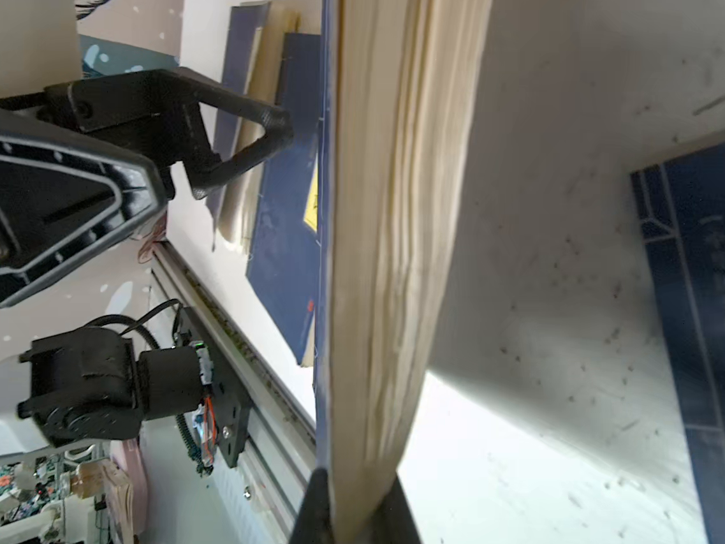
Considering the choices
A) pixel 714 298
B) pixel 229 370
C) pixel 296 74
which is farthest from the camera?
pixel 229 370

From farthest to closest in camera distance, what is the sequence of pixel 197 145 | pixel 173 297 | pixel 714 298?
pixel 173 297 → pixel 197 145 → pixel 714 298

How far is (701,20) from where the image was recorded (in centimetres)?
12.1

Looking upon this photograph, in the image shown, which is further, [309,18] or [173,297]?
[173,297]

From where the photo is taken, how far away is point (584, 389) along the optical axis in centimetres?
15.4

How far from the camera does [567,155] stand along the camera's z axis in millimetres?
154

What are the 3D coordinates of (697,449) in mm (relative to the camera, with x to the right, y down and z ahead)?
(92, 45, 123)

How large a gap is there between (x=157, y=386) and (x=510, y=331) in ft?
1.15

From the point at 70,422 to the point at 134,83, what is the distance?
27.2 centimetres

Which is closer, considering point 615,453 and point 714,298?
point 714,298

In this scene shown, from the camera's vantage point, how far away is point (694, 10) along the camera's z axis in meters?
0.12

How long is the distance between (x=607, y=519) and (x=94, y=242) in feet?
0.63

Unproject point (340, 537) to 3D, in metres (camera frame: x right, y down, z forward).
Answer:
(-0.004, 0.043, 0.077)

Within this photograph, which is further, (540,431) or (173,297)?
(173,297)

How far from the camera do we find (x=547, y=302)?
0.16 meters

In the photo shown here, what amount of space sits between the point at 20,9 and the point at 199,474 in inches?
17.47

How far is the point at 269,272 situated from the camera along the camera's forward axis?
1.051 feet

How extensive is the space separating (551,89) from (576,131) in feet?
0.06

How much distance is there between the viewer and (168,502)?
60.1cm

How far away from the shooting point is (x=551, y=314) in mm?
162

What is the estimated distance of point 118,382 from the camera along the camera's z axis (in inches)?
14.67

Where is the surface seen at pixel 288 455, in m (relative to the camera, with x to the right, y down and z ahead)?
(-0.056, 0.129, 0.333)

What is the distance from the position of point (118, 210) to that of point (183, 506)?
0.52 m
